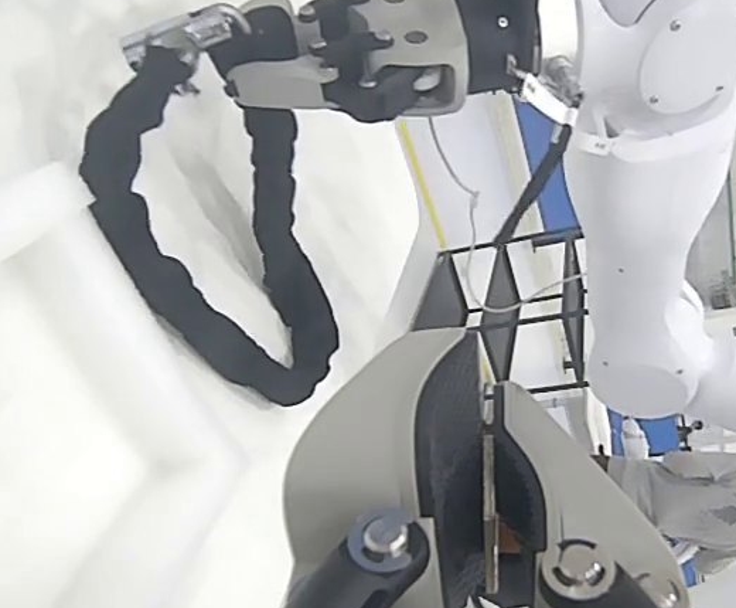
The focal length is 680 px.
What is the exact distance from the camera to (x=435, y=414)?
4.36 inches

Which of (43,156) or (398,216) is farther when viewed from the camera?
(398,216)

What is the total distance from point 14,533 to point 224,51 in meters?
0.24

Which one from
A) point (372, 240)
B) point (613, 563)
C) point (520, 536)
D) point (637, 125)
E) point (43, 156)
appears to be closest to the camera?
point (613, 563)

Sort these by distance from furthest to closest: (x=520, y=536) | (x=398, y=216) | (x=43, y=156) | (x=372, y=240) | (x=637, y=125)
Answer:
(x=398, y=216)
(x=372, y=240)
(x=637, y=125)
(x=43, y=156)
(x=520, y=536)

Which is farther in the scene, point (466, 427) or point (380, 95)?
point (380, 95)

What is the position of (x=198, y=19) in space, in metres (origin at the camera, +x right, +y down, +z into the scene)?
(-0.079, -0.134, 0.351)

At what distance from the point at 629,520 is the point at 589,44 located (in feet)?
1.07

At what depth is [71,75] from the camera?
0.36 meters

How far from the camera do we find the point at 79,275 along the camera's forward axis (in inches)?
11.52

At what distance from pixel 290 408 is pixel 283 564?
10.8 centimetres

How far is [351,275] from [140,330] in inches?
13.08

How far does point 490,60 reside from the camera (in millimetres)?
367

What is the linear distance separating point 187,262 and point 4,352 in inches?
5.88

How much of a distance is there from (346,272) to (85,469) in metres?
0.35

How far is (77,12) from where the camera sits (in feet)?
1.24

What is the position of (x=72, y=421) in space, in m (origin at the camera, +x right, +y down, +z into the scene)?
(-0.121, 0.049, 0.297)

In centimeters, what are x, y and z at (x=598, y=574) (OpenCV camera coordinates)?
(2.9, 3.4, 8.0)

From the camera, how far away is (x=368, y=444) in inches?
4.21

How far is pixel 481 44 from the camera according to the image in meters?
0.36

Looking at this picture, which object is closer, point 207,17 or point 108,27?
point 207,17

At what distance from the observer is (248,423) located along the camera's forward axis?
441 millimetres

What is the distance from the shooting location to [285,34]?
0.36 metres
